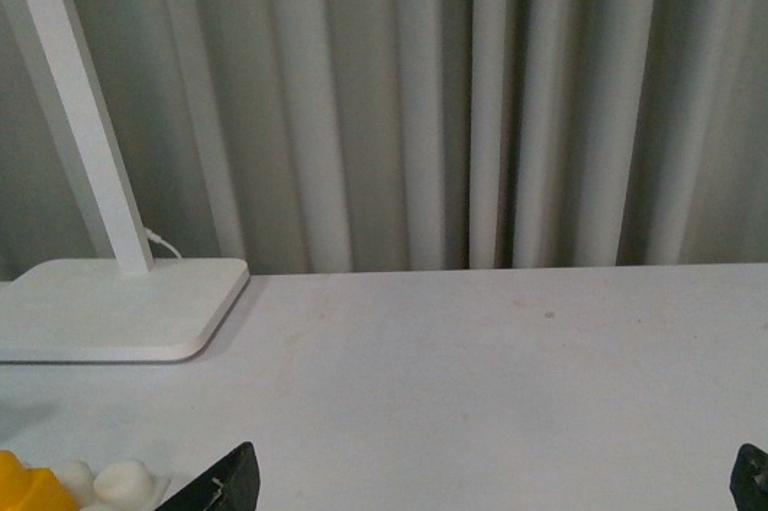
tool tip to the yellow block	25.6 centimetres
